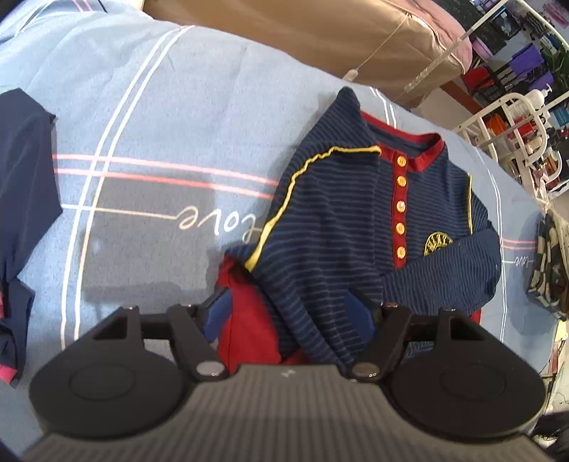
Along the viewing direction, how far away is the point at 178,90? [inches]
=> 9
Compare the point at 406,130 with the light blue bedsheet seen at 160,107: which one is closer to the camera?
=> light blue bedsheet seen at 160,107
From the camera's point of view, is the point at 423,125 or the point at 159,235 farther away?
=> point at 423,125
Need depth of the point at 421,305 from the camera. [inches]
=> 10
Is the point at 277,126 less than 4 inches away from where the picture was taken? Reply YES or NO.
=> NO
